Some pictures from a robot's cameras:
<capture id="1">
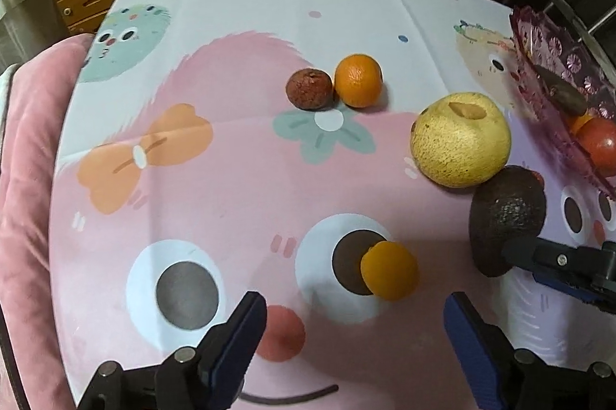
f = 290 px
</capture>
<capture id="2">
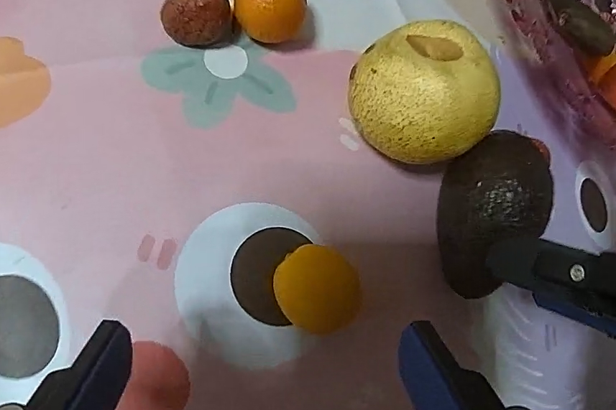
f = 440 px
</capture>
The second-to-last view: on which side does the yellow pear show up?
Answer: right
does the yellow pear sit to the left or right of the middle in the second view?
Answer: right
